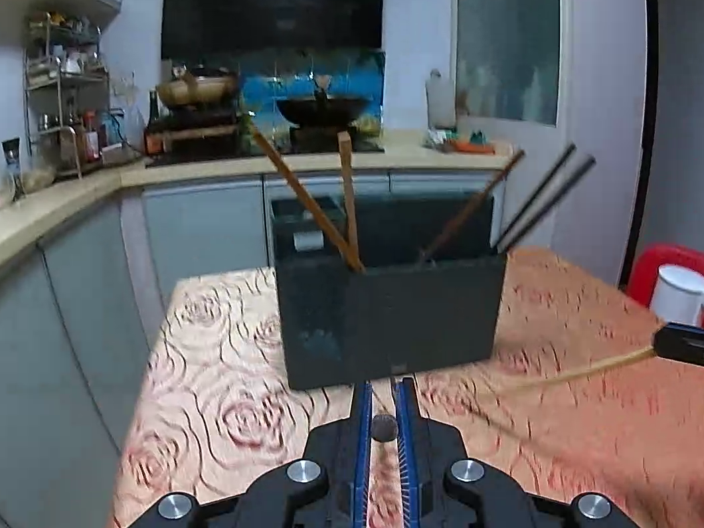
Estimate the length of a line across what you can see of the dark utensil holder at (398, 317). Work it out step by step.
Actual span ≈ 20.3 cm
Edges: (278, 301), (505, 269)
Span in the image = √((505 − 278)² + (301 − 269)²) = 229 px
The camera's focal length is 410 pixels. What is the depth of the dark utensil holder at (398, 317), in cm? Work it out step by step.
Distance from the camera = focal length × actual span / span in the image = 410 × 20.3 / 229 = 36.3 cm
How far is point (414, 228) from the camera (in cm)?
37.0
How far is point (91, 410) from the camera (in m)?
0.75
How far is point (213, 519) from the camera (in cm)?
6.3
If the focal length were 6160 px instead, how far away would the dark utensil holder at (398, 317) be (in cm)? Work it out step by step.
Distance from the camera = focal length × actual span / span in the image = 6160 × 20.3 / 229 = 546.1 cm
